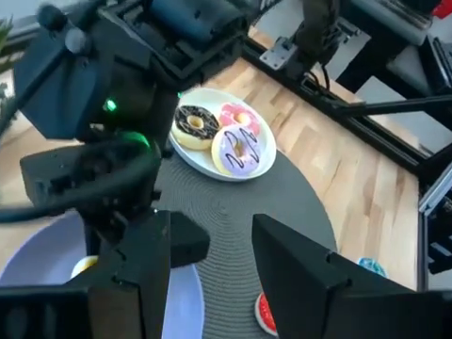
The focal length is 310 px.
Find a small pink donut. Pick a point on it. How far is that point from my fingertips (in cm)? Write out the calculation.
Where the fingertips would meet: pixel (216, 225), depth ≈ 11.0 cm
Small pink donut: pixel (236, 114), depth ≈ 50.4 cm
Ahead = object depth - fingertip depth = 50.4 - 11.0 = 39.4 cm
Right of the fingertips ≈ 7.0 cm
Down from the fingertips ≈ -11.5 cm
Total distance = √(ahead² + right² + down²) = √(39.4² + 7.0² + (-11.5)²) = 41.6 cm
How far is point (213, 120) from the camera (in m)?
0.480
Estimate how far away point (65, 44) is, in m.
0.173
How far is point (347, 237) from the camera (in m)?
0.483
